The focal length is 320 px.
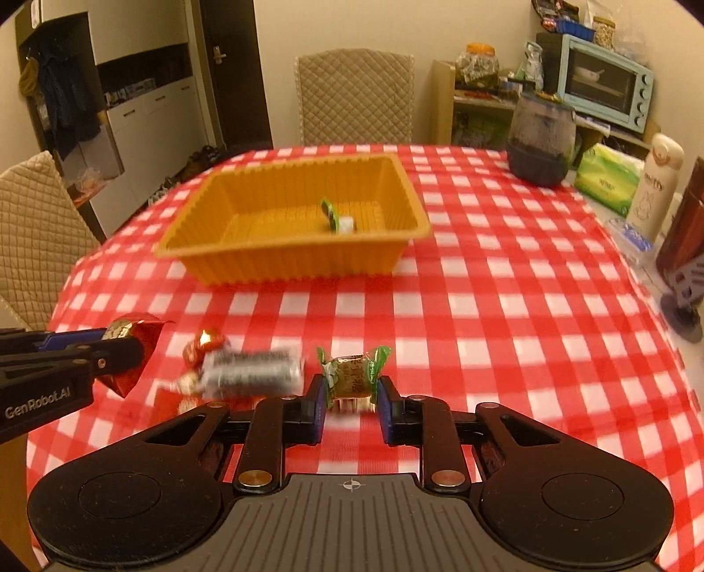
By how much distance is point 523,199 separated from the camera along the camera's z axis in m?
0.461

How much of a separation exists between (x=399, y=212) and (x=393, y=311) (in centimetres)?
12.0

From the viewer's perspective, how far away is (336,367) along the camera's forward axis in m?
0.146

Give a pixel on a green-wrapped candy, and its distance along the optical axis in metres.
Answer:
[352, 372], 0.145 metres

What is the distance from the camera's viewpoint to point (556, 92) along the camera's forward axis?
0.835 meters

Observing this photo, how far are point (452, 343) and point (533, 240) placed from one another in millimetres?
217

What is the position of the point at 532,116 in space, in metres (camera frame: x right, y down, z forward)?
(0.306, -0.317, 0.427)

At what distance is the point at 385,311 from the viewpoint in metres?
0.311

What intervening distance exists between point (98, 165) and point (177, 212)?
6.753 feet

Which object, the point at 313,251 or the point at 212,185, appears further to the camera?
the point at 212,185

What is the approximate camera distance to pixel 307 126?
1.108 meters

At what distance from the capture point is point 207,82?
239.6cm

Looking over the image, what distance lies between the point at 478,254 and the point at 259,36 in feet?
4.586

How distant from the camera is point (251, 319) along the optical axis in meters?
0.314

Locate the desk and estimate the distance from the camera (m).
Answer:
(505, 317), 0.296 m

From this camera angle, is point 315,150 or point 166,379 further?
point 315,150

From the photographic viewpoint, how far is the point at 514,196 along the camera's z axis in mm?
468

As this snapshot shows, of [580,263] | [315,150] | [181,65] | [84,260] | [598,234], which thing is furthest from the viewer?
[181,65]

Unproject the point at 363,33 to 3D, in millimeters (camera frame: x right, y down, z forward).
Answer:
(48, -1109, 1006)
